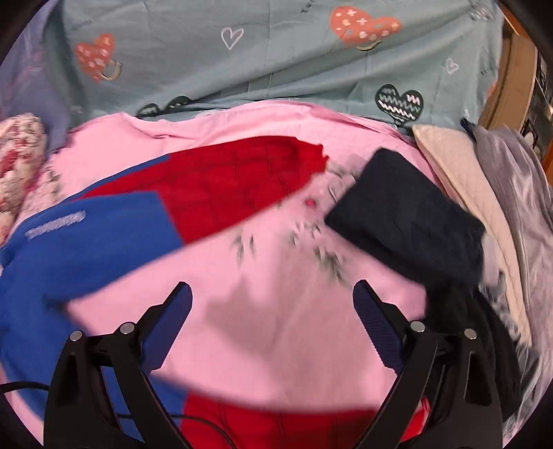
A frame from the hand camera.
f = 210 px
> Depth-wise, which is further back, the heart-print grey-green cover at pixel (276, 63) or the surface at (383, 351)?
heart-print grey-green cover at pixel (276, 63)
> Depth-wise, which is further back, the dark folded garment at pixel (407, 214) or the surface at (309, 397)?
dark folded garment at pixel (407, 214)
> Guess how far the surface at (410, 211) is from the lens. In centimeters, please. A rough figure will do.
21
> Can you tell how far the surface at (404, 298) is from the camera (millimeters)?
183
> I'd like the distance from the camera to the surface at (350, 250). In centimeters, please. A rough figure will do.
22
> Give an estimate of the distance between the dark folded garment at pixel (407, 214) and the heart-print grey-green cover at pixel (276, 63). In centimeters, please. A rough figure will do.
37
